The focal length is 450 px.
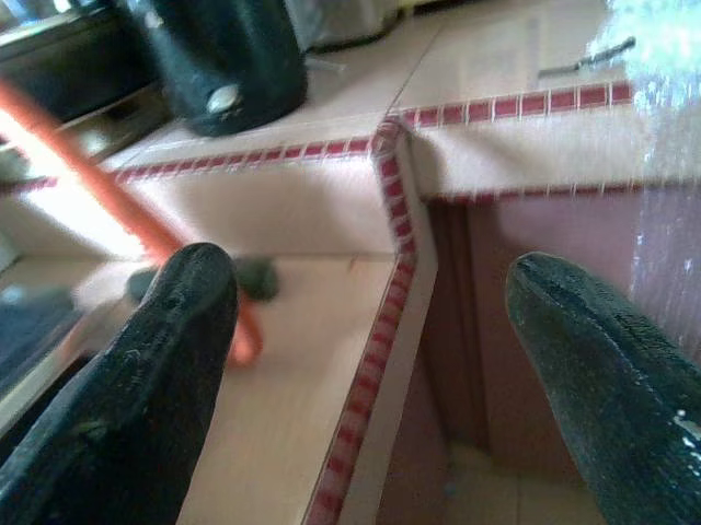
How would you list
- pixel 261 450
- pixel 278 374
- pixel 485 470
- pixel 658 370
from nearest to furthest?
1. pixel 658 370
2. pixel 261 450
3. pixel 278 374
4. pixel 485 470

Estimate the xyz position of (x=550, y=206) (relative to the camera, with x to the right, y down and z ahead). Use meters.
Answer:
(0.177, -0.049, 0.401)

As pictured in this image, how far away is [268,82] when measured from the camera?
425 millimetres

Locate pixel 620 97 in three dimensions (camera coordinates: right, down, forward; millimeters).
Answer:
(181, -111, 301)

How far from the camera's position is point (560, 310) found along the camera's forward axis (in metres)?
0.081

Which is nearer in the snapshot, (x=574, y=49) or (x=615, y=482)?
(x=615, y=482)

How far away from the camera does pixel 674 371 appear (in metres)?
0.061

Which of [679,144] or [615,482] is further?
[679,144]

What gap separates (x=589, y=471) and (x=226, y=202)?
0.401 metres

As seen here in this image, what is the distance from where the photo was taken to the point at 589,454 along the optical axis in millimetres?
74

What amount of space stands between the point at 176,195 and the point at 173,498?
16.44 inches

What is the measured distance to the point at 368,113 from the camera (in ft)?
1.283

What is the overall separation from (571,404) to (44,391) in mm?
276

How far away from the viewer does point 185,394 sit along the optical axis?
0.228 ft

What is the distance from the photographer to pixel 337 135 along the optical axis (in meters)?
0.368

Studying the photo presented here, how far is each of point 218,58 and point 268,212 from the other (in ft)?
0.472

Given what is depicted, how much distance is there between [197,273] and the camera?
0.280 feet

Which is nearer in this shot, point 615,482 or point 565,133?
point 615,482

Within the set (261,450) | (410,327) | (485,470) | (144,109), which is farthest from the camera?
(485,470)

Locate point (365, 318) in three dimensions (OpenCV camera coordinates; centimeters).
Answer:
(0.7, 4.5, 34.3)

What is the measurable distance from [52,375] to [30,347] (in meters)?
0.029

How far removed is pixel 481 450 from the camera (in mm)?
841

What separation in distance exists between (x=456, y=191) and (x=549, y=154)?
8.3 centimetres
